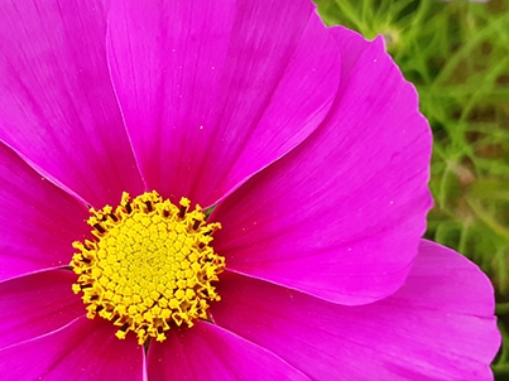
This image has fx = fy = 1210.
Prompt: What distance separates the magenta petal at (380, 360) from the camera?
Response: 129 mm

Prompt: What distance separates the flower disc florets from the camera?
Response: 136 mm

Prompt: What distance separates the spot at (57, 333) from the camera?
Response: 137 mm

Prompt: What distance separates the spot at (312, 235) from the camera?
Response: 131 mm

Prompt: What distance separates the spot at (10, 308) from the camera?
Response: 139 mm

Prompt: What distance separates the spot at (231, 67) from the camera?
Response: 130 mm

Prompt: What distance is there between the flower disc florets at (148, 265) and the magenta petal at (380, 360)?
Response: 28 mm

